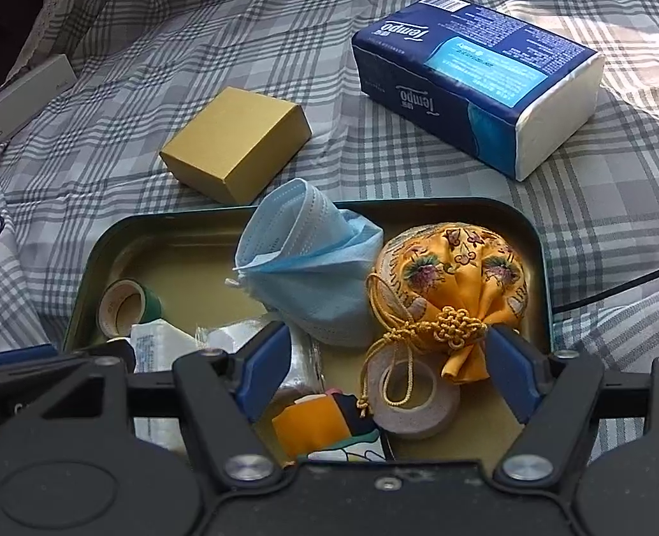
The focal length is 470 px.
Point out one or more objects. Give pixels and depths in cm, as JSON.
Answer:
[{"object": "mask", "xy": [309, 268], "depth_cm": 25.5}, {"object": "blue tissue pack", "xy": [473, 74], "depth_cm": 26.8}, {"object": "pouch", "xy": [448, 280], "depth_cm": 21.7}, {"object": "beige tape roll", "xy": [412, 399], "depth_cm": 21.9}]

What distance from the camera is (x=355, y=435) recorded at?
0.213 metres

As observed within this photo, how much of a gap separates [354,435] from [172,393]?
0.139m

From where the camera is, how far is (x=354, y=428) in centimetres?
21.5

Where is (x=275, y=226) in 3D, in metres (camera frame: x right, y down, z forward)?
(-0.031, -0.024, 0.276)

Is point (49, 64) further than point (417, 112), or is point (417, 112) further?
point (49, 64)

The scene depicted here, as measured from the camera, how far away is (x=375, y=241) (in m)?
0.262

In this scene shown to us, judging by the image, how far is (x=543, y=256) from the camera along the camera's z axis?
9.05 inches

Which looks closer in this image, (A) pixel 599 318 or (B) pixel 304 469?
(B) pixel 304 469

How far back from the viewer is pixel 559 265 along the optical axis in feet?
0.851

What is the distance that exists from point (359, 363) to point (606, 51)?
334mm

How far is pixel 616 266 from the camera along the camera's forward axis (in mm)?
250

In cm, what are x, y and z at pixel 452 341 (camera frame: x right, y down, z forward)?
(5.5, 3.3, 20.9)

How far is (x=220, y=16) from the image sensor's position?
1.847ft

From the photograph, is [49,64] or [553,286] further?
[49,64]

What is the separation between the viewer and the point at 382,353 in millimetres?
225

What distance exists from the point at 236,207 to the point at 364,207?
0.087 m

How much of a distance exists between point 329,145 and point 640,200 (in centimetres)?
22.5
